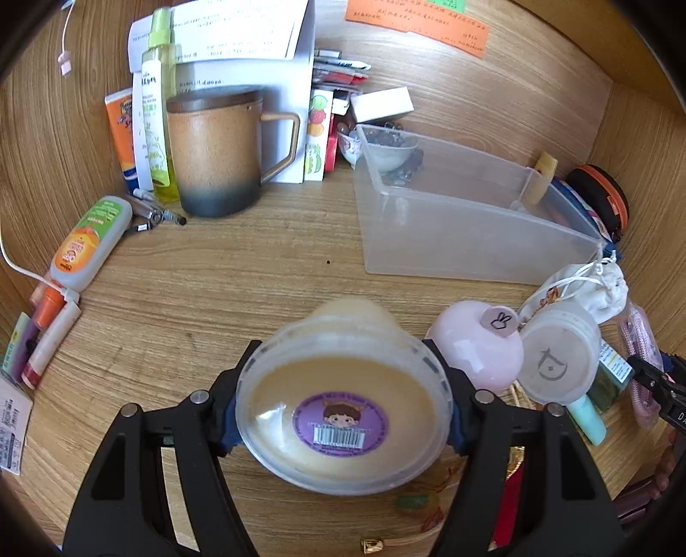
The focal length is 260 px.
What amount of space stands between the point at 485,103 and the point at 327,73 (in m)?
0.269

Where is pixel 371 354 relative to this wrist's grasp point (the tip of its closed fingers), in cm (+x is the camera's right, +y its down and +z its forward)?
(0.9, -1.1, -5.2)

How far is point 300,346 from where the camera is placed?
0.259ft

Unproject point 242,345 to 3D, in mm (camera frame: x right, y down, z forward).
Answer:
(-59, 40, 142)

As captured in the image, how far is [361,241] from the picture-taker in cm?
22.3

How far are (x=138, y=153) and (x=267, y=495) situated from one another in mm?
336

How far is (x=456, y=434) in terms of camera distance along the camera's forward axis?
0.212ft

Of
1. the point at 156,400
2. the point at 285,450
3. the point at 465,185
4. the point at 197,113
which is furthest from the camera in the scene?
the point at 465,185

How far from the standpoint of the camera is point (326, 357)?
7.8cm

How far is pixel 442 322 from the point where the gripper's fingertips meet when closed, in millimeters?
55

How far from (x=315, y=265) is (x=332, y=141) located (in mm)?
155

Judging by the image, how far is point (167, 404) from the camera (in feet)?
0.351

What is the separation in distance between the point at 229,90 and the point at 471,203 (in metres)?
0.213

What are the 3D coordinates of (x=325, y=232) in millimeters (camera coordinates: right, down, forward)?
(-15, -38, 226)

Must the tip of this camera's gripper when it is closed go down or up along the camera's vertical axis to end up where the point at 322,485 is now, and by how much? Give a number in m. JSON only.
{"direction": "down", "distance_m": 0.032}

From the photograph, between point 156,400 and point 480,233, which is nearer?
point 156,400

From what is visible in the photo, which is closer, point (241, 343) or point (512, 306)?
point (241, 343)

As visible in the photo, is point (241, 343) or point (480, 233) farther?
point (480, 233)

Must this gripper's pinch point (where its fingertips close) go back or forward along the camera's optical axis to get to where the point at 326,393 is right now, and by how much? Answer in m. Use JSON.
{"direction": "back", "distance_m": 0.057}

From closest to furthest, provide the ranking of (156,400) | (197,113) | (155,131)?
(156,400)
(197,113)
(155,131)

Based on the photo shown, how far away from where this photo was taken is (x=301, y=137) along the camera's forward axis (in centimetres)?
24.7

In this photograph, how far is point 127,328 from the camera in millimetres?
131

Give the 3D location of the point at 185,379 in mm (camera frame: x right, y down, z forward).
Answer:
(-88, 57, 120)

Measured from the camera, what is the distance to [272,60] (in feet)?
0.583

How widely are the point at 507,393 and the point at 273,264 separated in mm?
190

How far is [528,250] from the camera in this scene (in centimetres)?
18.0

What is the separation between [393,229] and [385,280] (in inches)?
1.76
